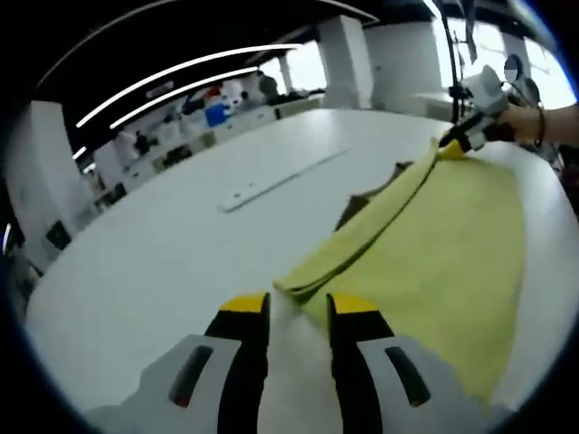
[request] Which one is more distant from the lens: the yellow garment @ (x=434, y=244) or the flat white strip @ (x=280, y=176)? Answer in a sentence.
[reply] When the yellow garment @ (x=434, y=244) and the flat white strip @ (x=280, y=176) are compared by camera distance, the farther is the flat white strip.
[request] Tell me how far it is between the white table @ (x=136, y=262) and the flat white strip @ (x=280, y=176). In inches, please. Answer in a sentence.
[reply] The estimated distance from the flat white strip @ (x=280, y=176) to the white table @ (x=136, y=262) is 10.9 inches.
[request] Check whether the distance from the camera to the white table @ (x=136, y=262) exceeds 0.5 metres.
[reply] No
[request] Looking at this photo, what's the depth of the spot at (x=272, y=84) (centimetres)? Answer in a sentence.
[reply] The range from the camera to the spot at (x=272, y=84) is 394.7 centimetres.
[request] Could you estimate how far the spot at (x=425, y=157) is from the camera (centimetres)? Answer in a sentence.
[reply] The spot at (x=425, y=157) has a depth from the camera of 26.4 centimetres.
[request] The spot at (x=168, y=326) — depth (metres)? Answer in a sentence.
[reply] The distance between the lens and the spot at (x=168, y=326) is 0.123 metres.
